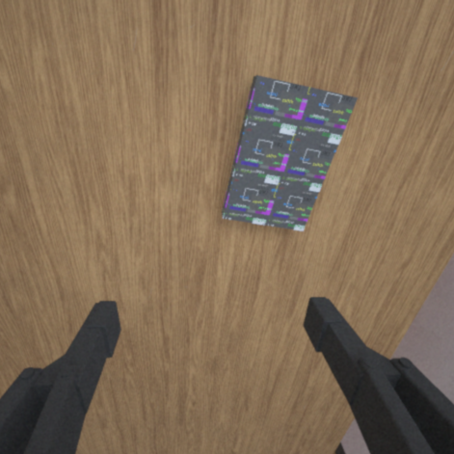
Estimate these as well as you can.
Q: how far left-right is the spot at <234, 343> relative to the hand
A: 63mm right
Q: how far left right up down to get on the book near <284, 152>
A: 100mm right and 59mm up
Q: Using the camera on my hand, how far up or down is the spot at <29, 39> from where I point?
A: 173mm up
